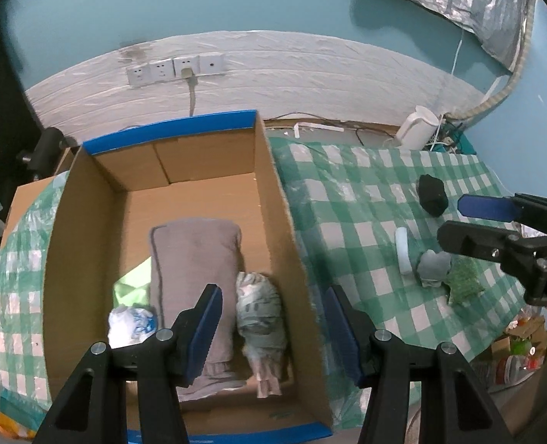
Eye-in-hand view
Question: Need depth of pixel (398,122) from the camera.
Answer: 96.3 cm

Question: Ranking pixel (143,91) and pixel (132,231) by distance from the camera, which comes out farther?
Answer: Pixel (143,91)

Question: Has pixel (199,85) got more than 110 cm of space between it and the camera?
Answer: Nope

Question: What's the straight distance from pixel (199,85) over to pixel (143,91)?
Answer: 21.2 cm

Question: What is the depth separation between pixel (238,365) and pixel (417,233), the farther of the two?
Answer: 11.9 cm

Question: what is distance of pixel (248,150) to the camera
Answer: 29.2 cm

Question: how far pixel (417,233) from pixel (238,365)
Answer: 32.6 cm

